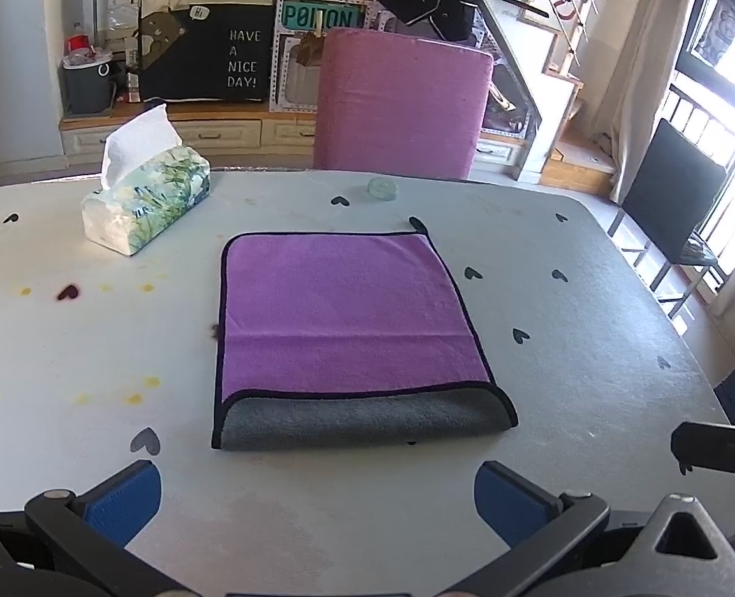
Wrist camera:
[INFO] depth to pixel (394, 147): 2.016 m
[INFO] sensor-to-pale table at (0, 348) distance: 0.398 m
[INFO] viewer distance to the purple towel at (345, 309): 0.533 m
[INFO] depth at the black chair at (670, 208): 1.596 m
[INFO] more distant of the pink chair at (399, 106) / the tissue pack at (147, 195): the pink chair
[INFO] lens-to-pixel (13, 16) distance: 1.332 m
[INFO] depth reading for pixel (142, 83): 1.855 m
